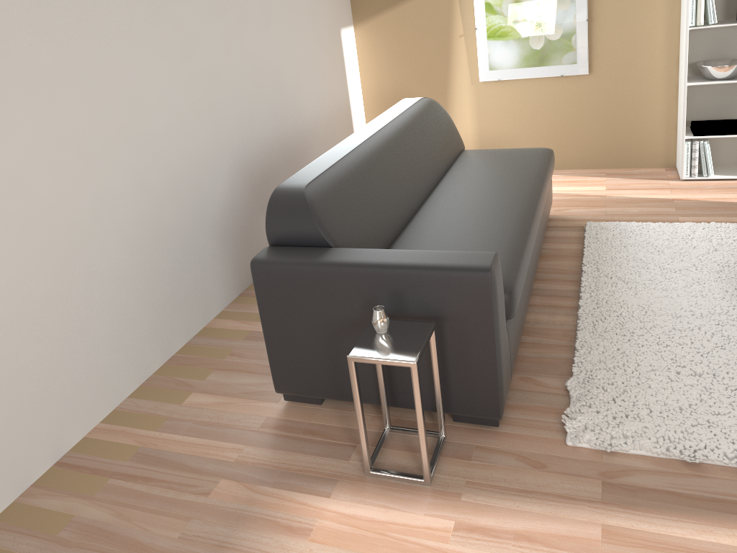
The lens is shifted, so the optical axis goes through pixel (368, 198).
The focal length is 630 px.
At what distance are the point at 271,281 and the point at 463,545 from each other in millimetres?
1074

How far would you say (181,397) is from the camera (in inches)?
107

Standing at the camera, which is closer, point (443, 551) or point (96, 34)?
point (443, 551)

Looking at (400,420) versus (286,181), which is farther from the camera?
(286,181)

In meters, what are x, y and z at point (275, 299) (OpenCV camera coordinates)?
(-0.35, 0.38, 2.37)

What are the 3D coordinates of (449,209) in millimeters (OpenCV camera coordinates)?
(397, 58, 3105)

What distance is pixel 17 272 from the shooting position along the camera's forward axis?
7.40 ft

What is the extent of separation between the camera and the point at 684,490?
1.92 meters

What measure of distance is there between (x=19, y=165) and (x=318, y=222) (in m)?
1.09

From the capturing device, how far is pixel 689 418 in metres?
2.15

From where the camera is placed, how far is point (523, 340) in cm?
280

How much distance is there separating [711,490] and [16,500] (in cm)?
231

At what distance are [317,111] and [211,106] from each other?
1317 millimetres

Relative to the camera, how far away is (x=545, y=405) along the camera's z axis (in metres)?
2.37

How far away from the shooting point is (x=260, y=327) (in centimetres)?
320

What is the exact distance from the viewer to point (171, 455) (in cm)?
236

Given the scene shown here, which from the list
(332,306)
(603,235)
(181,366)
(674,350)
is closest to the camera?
(332,306)

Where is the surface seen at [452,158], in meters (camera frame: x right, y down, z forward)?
(0.51, -0.24, 3.87)

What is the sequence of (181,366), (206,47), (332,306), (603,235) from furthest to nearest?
1. (603,235)
2. (206,47)
3. (181,366)
4. (332,306)

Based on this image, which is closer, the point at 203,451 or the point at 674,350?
the point at 203,451

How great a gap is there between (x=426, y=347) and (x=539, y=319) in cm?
95

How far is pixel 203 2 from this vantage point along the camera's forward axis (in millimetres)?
3294

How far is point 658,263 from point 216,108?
8.05 feet
